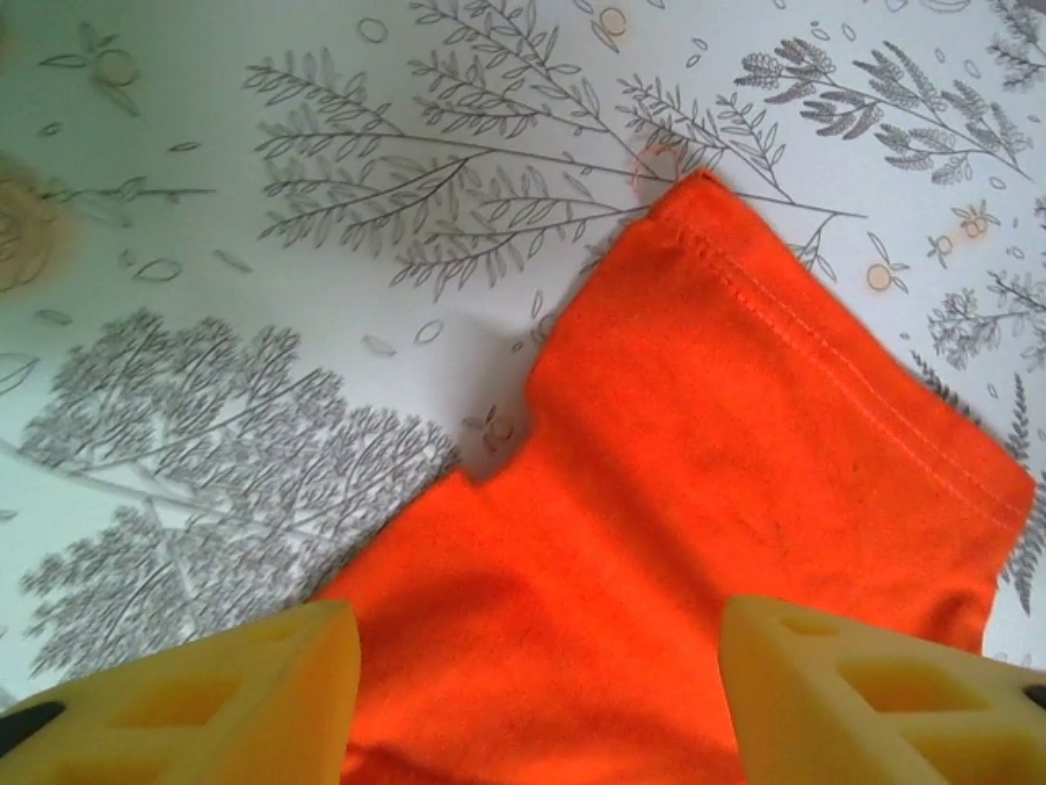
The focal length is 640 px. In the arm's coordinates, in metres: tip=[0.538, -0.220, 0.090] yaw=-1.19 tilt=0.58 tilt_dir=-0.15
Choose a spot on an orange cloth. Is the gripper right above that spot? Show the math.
Orange cloth: at (731, 442)
Spot straight below the gripper: (458, 547)
Offset right in the picture ~ 0.076 m
Offset up in the picture ~ 0.022 m
Picture right, in the arm's axes = (cos(yaw), sin(yaw)) = (cos(-1.19), sin(-1.19)) = (0.372, -0.928)
Picture up, in the arm's axes = (-sin(yaw), cos(yaw)) = (0.928, 0.372)
Move = offset right * picture right + offset up * picture up = 0.076 * (0.372, -0.928) + 0.022 * (0.928, 0.372) = (0.049, -0.062) m
New position = tip + move = (0.538, -0.220) + (0.049, -0.062) = (0.587, -0.282) m
Distance to move = sqrt(0.049**2 + (-0.062)**2) = 0.079 m
Lined up (within 0.02 m)? 0.079 >= 0.02, so no
